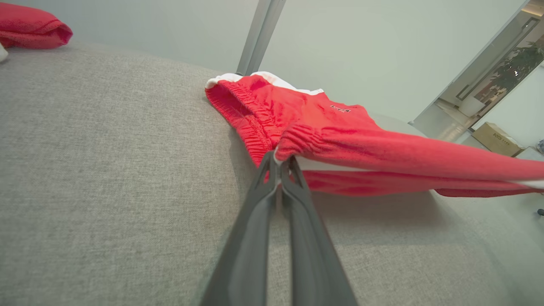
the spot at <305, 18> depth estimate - 611 mm.
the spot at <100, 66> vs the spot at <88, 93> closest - The spot at <88, 93>.
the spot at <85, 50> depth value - 217 mm.
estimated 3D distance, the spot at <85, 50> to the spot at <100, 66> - 37 mm.
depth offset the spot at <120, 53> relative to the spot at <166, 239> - 127 mm.
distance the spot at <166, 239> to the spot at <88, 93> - 146 mm.
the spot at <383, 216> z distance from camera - 207 mm.
